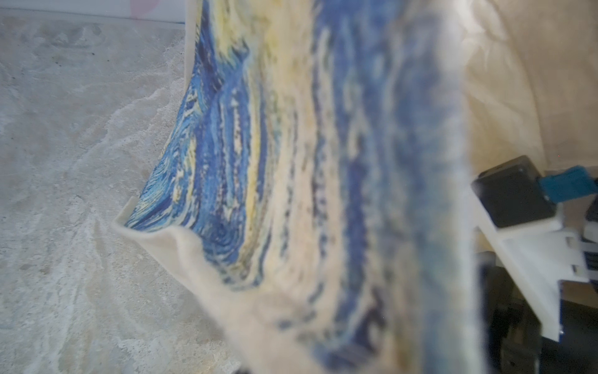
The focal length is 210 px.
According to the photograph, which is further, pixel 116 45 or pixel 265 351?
pixel 116 45

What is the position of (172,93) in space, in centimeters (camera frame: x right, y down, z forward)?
(-15.9, -11.9, 27.2)

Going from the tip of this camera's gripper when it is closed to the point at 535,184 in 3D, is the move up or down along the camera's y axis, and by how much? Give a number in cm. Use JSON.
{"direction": "up", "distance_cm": 5.4}

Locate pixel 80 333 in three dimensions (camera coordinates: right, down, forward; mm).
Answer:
(-194, 121, 188)

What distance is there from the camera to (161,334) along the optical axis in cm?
21.4

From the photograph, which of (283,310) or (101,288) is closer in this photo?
(283,310)

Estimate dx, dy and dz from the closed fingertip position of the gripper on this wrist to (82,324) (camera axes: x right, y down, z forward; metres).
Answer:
(-0.195, 0.064, 0.095)

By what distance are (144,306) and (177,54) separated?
0.972 ft

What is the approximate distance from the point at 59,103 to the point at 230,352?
1.018 feet

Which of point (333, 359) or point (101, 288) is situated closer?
point (333, 359)

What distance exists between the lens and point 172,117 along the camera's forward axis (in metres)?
0.27

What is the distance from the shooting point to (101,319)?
19.6 cm

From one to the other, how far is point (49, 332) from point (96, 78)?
0.798ft

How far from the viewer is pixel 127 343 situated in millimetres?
201

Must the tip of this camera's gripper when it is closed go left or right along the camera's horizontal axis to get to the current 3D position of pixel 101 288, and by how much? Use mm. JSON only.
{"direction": "left", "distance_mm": 186}

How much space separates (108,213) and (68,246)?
1.56 inches

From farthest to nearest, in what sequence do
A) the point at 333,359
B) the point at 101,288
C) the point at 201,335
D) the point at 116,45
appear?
the point at 116,45 → the point at 201,335 → the point at 101,288 → the point at 333,359

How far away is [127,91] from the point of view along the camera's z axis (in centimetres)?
24.9

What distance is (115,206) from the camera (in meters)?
0.22

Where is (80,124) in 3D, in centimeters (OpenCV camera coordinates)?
(-22.8, -6.6, 22.2)

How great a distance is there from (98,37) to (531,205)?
428 millimetres

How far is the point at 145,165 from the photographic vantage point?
240mm

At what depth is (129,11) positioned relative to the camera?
27.7cm

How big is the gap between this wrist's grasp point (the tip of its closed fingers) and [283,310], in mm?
27

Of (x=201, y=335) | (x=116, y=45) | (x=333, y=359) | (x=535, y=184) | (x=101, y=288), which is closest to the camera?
(x=333, y=359)

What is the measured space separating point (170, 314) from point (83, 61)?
0.28 meters

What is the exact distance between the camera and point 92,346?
0.19 meters
